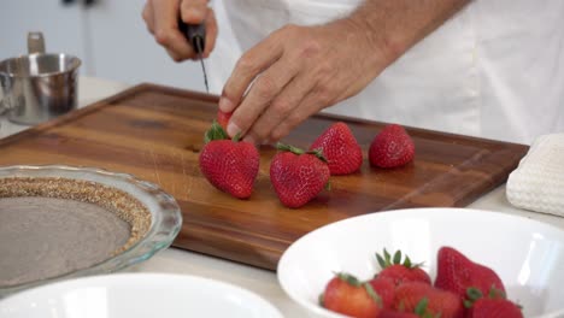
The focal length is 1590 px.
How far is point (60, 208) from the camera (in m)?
0.950
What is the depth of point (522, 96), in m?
1.247
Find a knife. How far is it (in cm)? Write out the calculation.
Location: (197, 42)
Edge pixels: (181, 19), (209, 92)
Size in pixels = sqrt((209 - 181)^2 + (92 - 19)^2) = 78 px
True size: about 5.5 cm
Depth = focal length * true size / size in pixels = 1590 * 5.5 / 78 = 112.1 cm
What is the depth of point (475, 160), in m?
1.061
